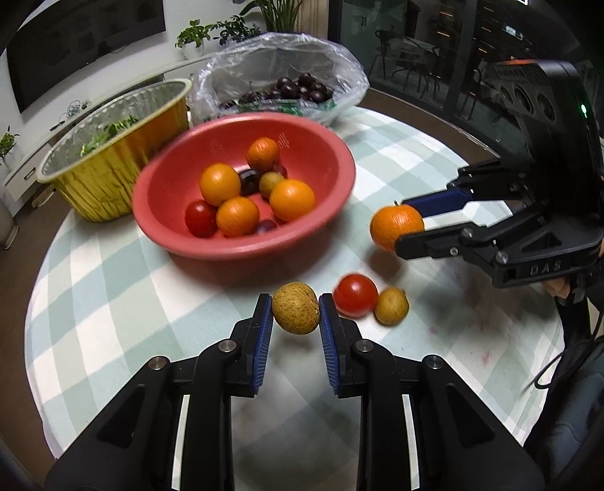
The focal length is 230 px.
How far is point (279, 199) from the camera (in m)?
0.192
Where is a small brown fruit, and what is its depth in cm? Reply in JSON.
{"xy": [294, 300], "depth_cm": 10.8}
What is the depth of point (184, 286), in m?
0.176
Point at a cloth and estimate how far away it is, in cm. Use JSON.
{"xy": [114, 302], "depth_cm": 16.1}
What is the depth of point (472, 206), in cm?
24.2
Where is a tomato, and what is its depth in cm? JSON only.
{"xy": [355, 294], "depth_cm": 14.8}
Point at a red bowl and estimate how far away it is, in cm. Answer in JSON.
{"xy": [315, 157], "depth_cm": 22.6}
